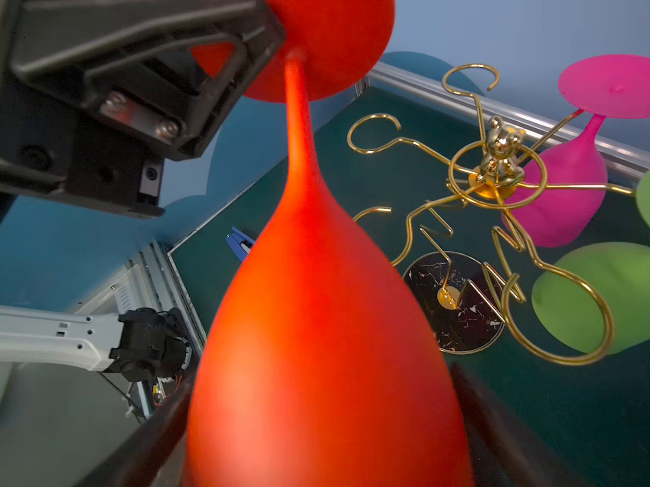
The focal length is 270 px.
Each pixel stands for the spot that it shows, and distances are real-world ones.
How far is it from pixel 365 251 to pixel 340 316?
0.070ft

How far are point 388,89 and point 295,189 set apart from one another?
77.7 centimetres

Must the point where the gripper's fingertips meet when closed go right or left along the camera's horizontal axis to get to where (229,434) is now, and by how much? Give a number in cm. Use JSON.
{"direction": "left", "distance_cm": 1.9}

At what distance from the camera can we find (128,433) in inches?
19.51

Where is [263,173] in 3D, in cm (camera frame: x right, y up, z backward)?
(-17.8, 19.4, -77.9)

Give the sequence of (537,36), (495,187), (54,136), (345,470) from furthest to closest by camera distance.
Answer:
(537,36), (495,187), (54,136), (345,470)

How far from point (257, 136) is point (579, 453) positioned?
2.558 feet

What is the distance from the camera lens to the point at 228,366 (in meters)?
0.066

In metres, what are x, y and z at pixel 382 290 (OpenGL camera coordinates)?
(0.016, -0.012, -0.075)

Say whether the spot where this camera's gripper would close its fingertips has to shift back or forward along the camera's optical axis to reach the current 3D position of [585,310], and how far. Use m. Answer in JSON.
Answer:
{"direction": "forward", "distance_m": 0.139}

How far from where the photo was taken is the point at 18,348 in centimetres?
33.2

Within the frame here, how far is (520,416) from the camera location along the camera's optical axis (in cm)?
37.3

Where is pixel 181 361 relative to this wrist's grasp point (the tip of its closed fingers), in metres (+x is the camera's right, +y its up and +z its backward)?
(-0.255, -0.153, -0.407)

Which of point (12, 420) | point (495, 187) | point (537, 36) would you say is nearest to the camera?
point (495, 187)

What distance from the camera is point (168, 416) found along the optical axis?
0.245ft

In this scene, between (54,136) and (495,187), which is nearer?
(54,136)

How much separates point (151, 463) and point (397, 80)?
2.478 ft

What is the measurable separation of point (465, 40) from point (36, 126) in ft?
2.163

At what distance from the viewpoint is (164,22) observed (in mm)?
72

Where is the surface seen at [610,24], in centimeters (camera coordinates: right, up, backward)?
(39.2, 28.1, -35.6)

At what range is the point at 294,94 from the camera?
0.294 feet

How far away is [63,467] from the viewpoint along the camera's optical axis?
1.634 feet

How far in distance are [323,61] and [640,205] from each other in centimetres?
20.2

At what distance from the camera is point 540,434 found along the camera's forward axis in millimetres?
361

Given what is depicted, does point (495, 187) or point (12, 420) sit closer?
point (495, 187)

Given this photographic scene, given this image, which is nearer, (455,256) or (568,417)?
(568,417)

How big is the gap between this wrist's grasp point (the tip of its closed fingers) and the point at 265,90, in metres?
0.106
